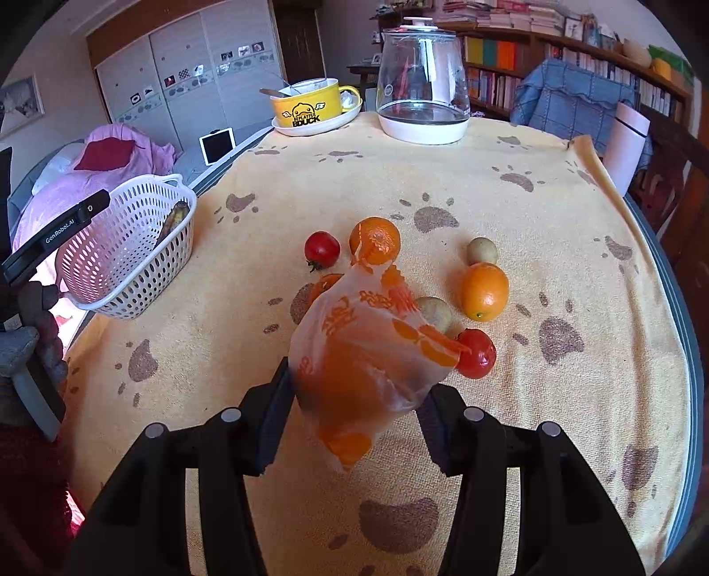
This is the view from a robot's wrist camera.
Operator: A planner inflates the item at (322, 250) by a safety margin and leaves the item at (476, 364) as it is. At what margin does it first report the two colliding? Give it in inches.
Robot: 4 inches
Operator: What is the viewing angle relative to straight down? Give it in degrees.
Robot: 39°
